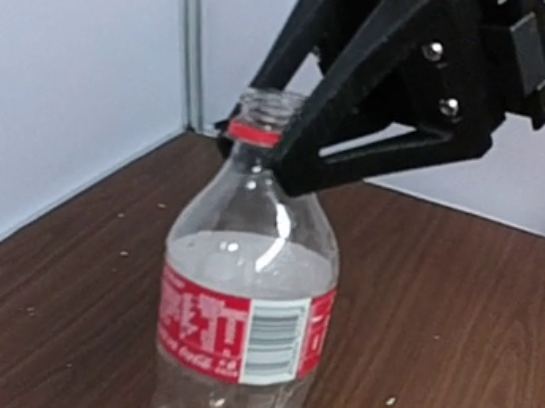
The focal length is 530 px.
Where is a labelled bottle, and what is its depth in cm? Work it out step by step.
Position in the image: (251, 251)
Opposite edges: (163, 288), (330, 306)
Apparent size = √((330 − 163)² + (306 − 288)²) = 168 px
Real size ≈ 5.5 cm
Distance from the camera = focal length × real size / apparent size = 530 × 5.5 / 168 = 17.4 cm
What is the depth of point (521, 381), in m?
0.481
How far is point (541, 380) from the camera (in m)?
0.483
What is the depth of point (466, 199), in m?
0.807
